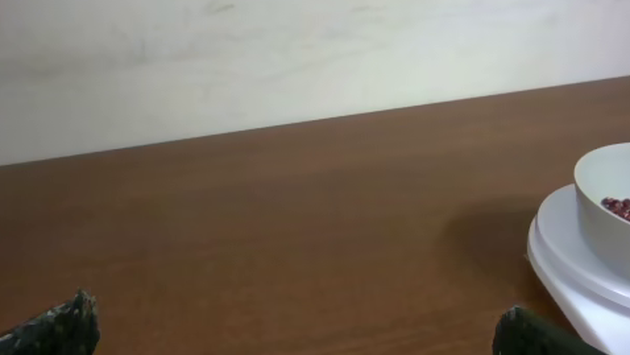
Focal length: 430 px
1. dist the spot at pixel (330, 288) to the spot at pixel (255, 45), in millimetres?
Around 363 mm.
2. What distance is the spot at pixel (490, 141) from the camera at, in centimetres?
It's 52 cm away.
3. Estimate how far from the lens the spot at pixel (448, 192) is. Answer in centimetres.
The depth is 44 cm.
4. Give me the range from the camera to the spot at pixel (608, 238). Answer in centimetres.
Close to 26 cm.
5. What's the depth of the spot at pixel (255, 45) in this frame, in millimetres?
572 mm from the camera.
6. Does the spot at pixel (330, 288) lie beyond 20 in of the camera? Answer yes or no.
No
